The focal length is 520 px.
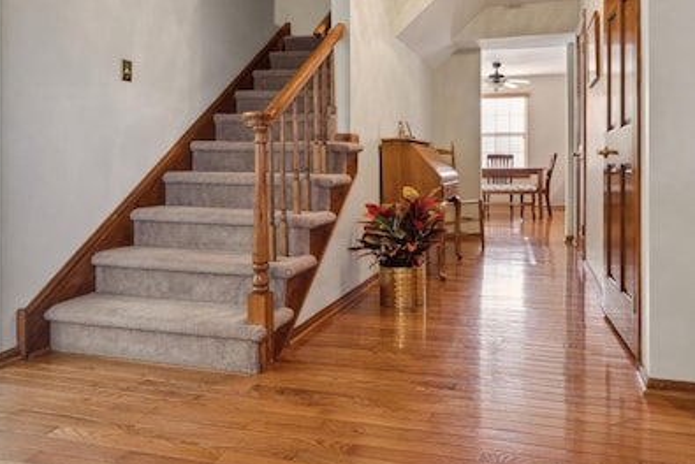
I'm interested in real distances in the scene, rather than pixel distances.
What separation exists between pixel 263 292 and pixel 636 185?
1641mm

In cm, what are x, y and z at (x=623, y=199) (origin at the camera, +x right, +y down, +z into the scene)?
(127, -15, 222)

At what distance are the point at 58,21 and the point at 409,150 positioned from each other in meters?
2.28

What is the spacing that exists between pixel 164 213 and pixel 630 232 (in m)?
2.45

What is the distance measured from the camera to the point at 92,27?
281cm

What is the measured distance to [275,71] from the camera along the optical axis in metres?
4.23

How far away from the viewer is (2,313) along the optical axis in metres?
2.55

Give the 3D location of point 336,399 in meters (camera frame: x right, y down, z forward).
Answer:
(-0.02, 0.61, 2.02)

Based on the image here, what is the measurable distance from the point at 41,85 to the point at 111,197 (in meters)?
0.71

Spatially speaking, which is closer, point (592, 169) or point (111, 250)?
point (111, 250)

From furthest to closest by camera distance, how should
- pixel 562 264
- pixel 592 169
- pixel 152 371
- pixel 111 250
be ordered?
1. pixel 562 264
2. pixel 592 169
3. pixel 111 250
4. pixel 152 371

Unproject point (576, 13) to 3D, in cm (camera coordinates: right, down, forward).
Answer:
(237, -227, 488)

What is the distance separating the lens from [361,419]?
185 cm

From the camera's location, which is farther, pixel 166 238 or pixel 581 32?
pixel 581 32

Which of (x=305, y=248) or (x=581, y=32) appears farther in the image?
(x=581, y=32)

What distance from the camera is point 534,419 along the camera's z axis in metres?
1.76

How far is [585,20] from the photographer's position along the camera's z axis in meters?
4.00

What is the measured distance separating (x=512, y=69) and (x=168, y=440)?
30.0ft

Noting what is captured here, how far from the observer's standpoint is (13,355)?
259 cm

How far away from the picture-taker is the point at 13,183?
2.50 metres

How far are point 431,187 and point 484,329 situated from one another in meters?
1.38

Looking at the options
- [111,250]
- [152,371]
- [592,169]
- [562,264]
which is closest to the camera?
[152,371]

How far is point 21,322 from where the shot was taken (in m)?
2.61
